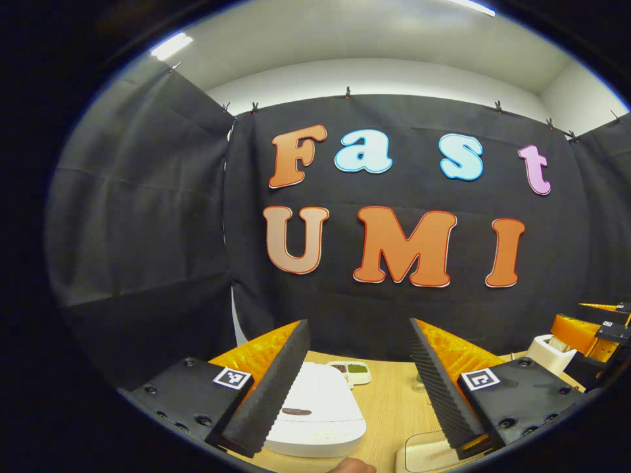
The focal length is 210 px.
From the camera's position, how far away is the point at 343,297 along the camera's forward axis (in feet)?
2.681

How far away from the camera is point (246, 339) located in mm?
1126

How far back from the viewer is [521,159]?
1.484 feet

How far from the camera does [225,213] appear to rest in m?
1.093

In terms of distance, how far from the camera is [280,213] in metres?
0.971

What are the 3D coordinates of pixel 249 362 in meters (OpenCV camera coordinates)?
(-0.038, 0.072, 0.087)

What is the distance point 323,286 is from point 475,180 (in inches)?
30.18

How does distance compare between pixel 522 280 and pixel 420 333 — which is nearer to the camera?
pixel 420 333

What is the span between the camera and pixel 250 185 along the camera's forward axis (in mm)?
1088

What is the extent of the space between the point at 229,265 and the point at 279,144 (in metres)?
0.779

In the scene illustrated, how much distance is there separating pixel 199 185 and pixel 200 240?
298mm

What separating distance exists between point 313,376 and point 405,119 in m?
1.100

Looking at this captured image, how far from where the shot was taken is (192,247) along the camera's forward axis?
2.736 feet

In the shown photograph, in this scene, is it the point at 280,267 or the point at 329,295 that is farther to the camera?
the point at 280,267

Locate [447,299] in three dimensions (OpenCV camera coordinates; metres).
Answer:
(0.464, 0.259, 0.612)

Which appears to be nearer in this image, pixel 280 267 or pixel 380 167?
pixel 380 167

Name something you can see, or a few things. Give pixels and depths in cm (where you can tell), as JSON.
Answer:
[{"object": "small divided dish", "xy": [351, 371], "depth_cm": 62.8}, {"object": "white rice cooker", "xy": [320, 410]}]

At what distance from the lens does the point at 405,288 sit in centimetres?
69.8
